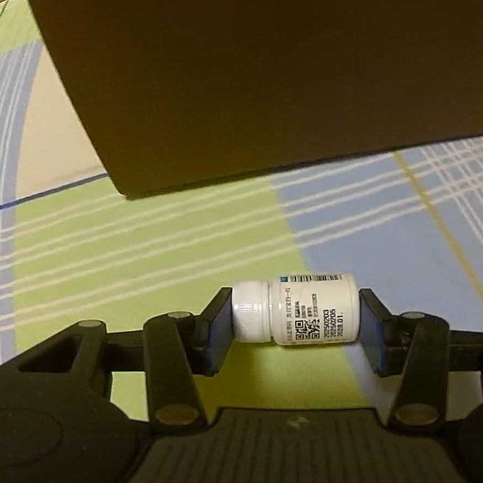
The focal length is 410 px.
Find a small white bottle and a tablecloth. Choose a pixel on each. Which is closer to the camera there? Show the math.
Small white bottle: pixel (295, 309), depth ≈ 13.9 cm
Tablecloth: pixel (89, 234), depth ≈ 18.9 cm
Depths: 13.9 < 18.9
Closer: small white bottle
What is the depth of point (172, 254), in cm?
18.6
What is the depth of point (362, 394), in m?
0.152
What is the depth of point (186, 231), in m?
0.193
